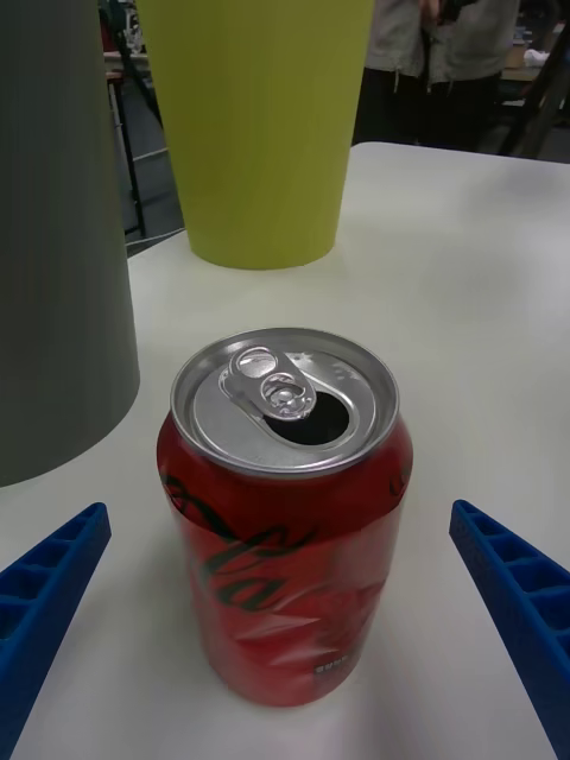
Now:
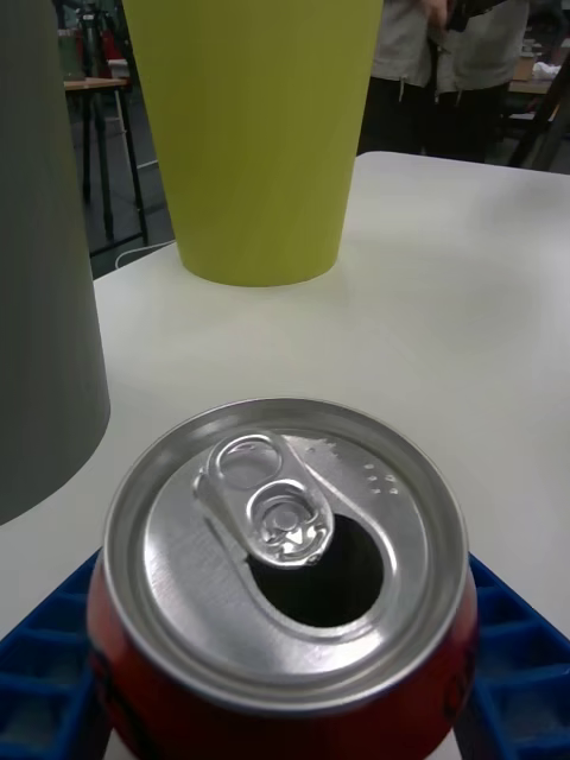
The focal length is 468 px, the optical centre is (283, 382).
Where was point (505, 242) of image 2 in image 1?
[491, 226]
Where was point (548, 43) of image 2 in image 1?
[539, 29]
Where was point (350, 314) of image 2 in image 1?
[348, 291]
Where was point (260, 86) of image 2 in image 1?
[265, 84]
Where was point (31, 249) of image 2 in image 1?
[84, 228]
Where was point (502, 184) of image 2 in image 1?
[491, 171]
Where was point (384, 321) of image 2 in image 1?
[379, 297]
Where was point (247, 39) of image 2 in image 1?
[253, 43]
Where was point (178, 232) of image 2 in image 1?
[188, 219]
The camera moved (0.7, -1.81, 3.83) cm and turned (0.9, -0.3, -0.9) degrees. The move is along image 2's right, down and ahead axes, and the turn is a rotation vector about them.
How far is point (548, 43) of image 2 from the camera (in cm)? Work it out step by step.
Same point in image 1: (539, 29)
Lens distortion: small
Without the rotation = (539, 29) rotated by (-0.9, 0.3, 0.9) degrees = (545, 43)
Shift in x = 545 − 548 = -3 px, too small to triangulate
Depth by eye ≈ 230.4 cm
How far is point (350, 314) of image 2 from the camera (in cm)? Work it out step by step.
Same point in image 1: (348, 291)
Lens distortion: small
Without the rotation = (348, 291) rotated by (-0.9, 0.3, 0.9) degrees = (352, 300)
Shift in y = 300 − 314 = -14 px
Pixels from centre = 300 − 382 = -82 px
Depth = (focal length × move down − pixels from centre × move ahead) / shift = (468 × (-1.81) − (-82) × 3.83) / (-14) = (-847.08 − (-314.06)) / (-14) = -533.02 / (-14) = 38.1 cm
